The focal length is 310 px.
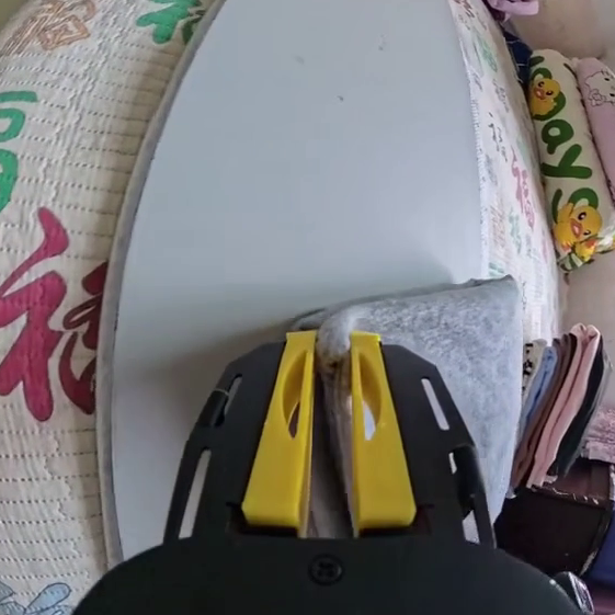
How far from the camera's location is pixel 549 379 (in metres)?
0.55

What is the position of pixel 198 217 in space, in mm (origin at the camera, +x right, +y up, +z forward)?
(-61, 51, 164)

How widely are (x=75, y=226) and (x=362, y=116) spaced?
24.8 cm

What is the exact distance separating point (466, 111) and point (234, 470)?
0.61 metres

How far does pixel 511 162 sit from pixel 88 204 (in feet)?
2.75

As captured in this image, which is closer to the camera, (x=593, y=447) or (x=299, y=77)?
(x=299, y=77)

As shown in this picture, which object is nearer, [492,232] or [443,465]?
[443,465]

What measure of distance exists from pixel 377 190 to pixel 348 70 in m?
0.13

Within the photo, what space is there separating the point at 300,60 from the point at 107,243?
0.21 m

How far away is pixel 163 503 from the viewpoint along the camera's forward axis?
0.446ft

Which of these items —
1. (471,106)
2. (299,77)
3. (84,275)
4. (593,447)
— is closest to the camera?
(84,275)

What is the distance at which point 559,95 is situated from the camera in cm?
80.4

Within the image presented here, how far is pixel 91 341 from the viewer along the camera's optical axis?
0.14 m

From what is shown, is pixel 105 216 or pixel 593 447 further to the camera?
pixel 593 447

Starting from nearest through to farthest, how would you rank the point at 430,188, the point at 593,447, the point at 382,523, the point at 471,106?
1. the point at 382,523
2. the point at 430,188
3. the point at 471,106
4. the point at 593,447

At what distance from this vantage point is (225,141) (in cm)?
17.6

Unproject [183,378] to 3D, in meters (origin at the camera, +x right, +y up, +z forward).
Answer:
(-0.066, -0.037, 0.153)

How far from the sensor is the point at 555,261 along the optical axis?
104.7 cm

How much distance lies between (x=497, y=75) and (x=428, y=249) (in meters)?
0.89

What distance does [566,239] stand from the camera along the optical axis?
92.6 centimetres

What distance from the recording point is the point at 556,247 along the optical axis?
103.7 centimetres

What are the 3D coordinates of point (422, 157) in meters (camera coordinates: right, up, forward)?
(0.128, 0.173, 0.313)

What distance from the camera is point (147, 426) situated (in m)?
0.14
